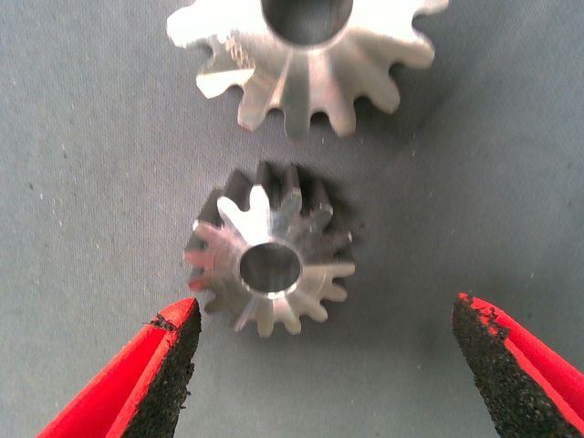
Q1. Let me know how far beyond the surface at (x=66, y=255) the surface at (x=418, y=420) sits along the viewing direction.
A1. The surface at (x=418, y=420) sits 3 cm further back.

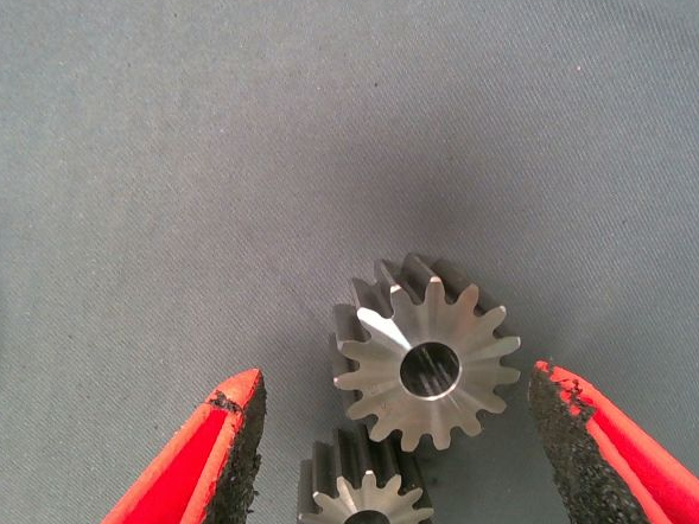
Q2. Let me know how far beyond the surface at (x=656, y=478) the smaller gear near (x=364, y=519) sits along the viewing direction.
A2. The smaller gear near (x=364, y=519) sits 8 cm further back.

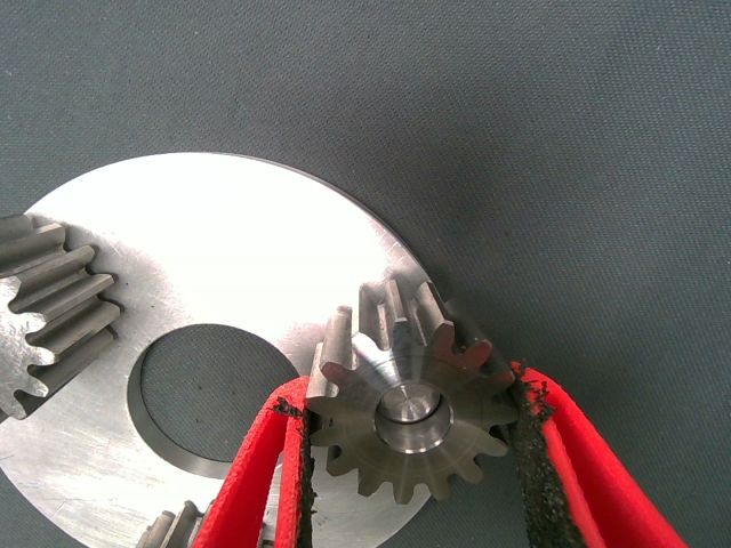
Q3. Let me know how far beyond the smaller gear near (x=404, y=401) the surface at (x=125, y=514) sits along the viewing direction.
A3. The surface at (x=125, y=514) sits 5 cm further back.

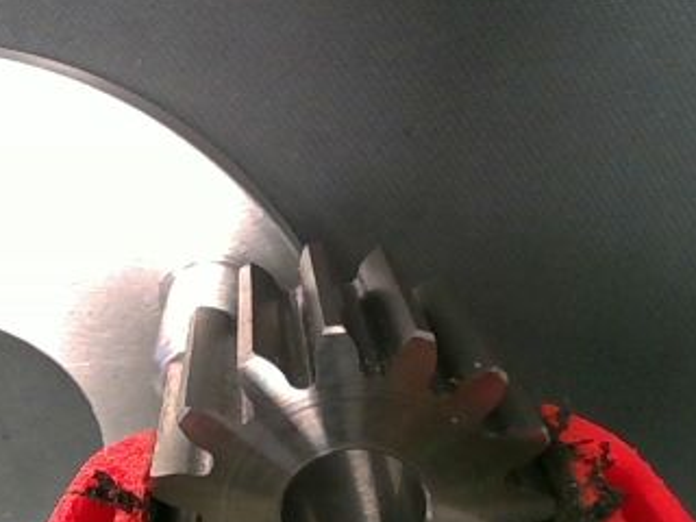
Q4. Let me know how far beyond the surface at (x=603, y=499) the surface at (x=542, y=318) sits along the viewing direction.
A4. The surface at (x=542, y=318) sits 7 cm further back.

